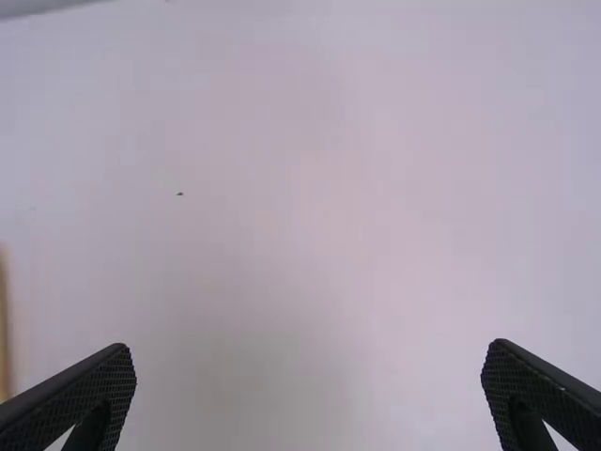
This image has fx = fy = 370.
How long would a straight line from the surface at (187, 365) to the surface at (31, 253) be?
Options: 42 centimeters | 19 centimeters | 12 centimeters | 28 centimeters
Answer:
12 centimeters
Let me know whether the surface at (115, 180) is farther from the camera than 40 centimeters.
Options: No | Yes
Answer:
No
am i right that the surface at (44, 425) is further from camera than the surface at (187, 365)
Options: No | Yes
Answer:
No
How far away from the viewer does the surface at (31, 253) sit?
Options: 89 centimeters | 45 centimeters | 12 centimeters | 23 centimeters
Answer:
23 centimeters
Determine the distance from the surface at (454, 405) to the surface at (44, 425).
Options: 46 centimeters | 31 centimeters | 14 centimeters | 21 centimeters
Answer:
21 centimeters
Depth of the surface at (454, 405) from the viewer?
Options: 11 centimeters | 21 centimeters | 6 centimeters | 3 centimeters
Answer:
21 centimeters
What's the distance to the surface at (219, 301) from the camera position?
Options: 22 centimeters | 32 centimeters
Answer:
22 centimeters
